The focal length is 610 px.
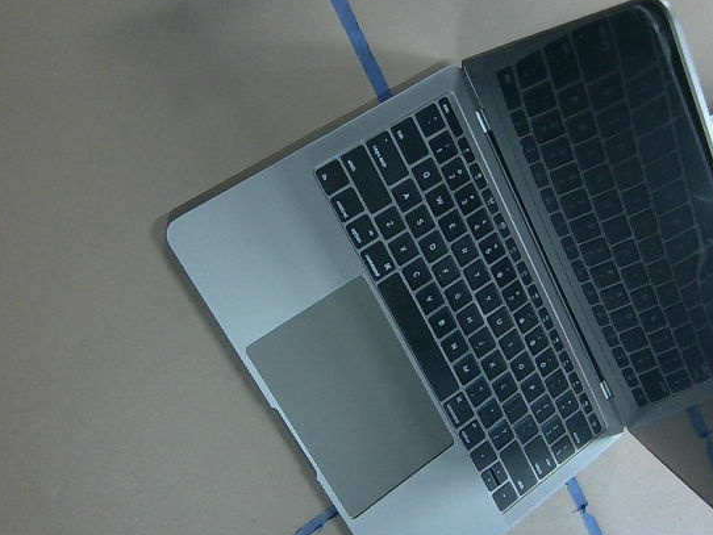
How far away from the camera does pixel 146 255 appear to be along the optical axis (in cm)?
34.6

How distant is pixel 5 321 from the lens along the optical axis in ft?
1.069

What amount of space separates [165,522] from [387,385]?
0.510 ft

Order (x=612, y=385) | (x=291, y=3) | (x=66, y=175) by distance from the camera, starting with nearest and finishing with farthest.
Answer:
(x=66, y=175) → (x=291, y=3) → (x=612, y=385)

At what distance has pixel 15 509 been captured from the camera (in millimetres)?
337

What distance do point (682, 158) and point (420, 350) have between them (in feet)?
0.700

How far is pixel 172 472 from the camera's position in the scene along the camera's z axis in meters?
0.363

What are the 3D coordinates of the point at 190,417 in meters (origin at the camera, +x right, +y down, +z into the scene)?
(-0.098, 0.088, 0.363)

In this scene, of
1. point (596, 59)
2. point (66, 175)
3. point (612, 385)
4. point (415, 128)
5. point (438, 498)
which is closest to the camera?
point (596, 59)

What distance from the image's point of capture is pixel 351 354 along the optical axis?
38.9cm

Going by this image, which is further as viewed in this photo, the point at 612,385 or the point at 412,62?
the point at 612,385

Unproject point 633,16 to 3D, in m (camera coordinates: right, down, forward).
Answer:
(0.096, -0.087, 0.208)

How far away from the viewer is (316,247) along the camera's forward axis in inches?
14.77

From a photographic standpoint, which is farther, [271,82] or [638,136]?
[271,82]

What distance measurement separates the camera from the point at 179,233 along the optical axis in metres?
0.348

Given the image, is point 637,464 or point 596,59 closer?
point 596,59

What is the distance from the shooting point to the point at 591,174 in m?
0.308

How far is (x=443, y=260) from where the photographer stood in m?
0.403

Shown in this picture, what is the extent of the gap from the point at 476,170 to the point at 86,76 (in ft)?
0.787

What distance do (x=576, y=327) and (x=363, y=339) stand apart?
0.541ft

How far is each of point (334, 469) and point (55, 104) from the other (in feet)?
0.880

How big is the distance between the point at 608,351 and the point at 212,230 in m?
0.278

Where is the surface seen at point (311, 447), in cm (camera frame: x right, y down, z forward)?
(-2.8, 11.3, 38.6)
